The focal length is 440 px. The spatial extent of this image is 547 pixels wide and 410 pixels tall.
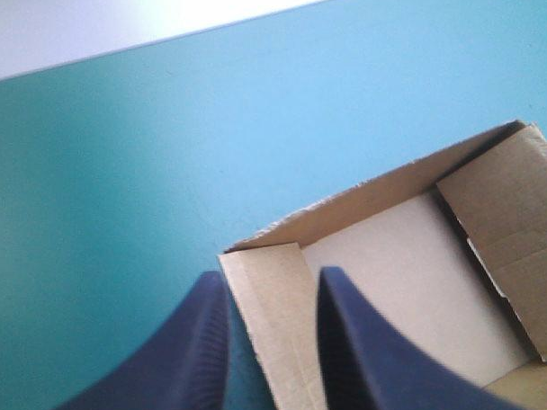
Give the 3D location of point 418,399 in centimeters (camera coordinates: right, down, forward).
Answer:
(2.0, 2.7, 6.4)

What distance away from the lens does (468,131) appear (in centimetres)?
47.0

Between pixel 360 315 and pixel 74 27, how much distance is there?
51.8 cm

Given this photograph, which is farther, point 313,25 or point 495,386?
point 313,25

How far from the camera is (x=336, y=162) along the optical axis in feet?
1.48

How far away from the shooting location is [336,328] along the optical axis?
0.09 meters

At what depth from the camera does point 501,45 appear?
0.51 meters

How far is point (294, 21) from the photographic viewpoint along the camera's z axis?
1.658ft

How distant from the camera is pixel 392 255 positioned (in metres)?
0.41

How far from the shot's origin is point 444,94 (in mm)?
484

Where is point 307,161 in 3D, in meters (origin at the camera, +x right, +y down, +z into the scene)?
(0.034, -0.044, 0.446)

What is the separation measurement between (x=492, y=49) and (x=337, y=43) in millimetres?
178

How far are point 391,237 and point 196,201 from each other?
0.611ft

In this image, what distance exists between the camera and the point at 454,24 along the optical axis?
0.52 m

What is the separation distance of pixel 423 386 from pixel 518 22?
0.58 metres

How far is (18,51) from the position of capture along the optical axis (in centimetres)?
47.7

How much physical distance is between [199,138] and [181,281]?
14.4 cm

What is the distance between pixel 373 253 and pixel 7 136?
1.218ft

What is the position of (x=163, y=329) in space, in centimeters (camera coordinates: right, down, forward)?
(-2.1, 2.4, 8.7)
